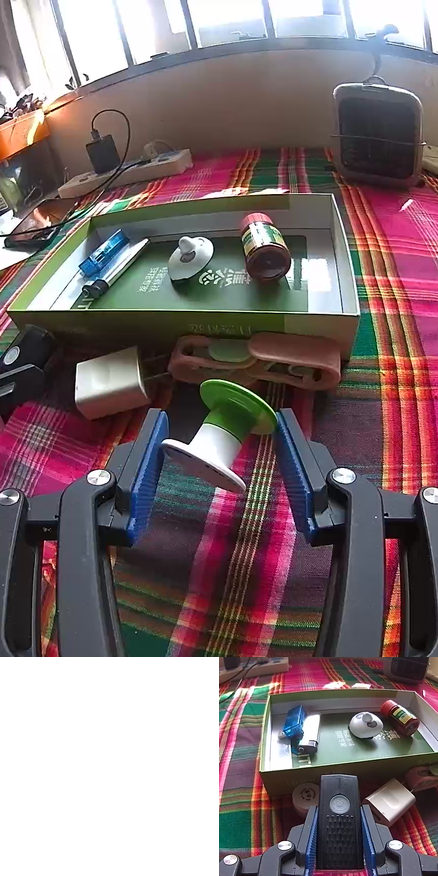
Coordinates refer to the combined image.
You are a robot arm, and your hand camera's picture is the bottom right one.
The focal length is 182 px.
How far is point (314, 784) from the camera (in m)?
0.157
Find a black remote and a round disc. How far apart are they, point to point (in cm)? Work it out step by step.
Black remote: pixel (339, 819), depth: about 10.6 cm
Round disc: pixel (305, 795), depth: about 15.0 cm
Difference in the image plane: about 2.9 cm
Depth difference = 15.0 - 10.6 = 4.4 cm
Distance = sqrt(difference in the image plane^2 + depth difference^2) = sqrt(2.9^2 + 4.4^2) = 5.3 cm
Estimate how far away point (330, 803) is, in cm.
11.3
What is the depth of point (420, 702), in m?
0.272
